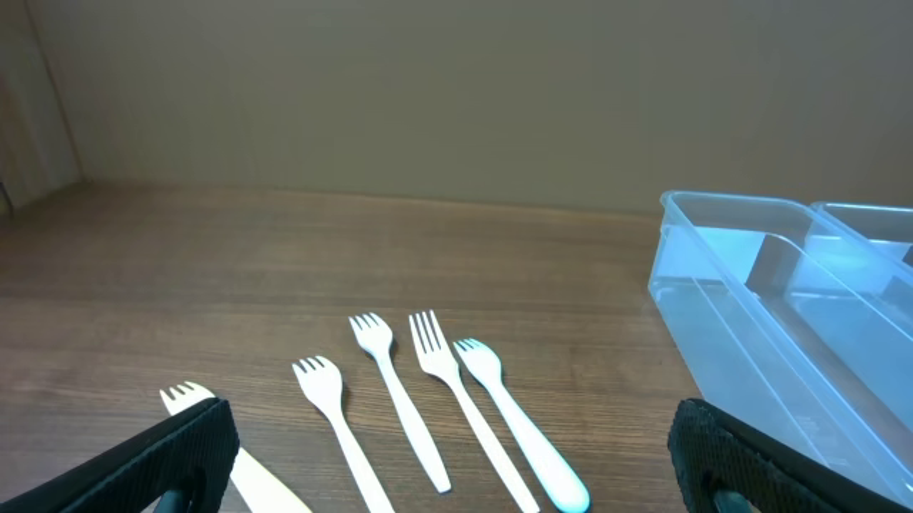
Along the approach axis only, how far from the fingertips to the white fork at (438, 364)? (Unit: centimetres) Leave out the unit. 20.6
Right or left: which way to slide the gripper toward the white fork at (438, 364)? left
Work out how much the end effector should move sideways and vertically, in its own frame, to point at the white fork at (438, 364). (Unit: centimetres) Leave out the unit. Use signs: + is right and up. [-1.4, -15.2]
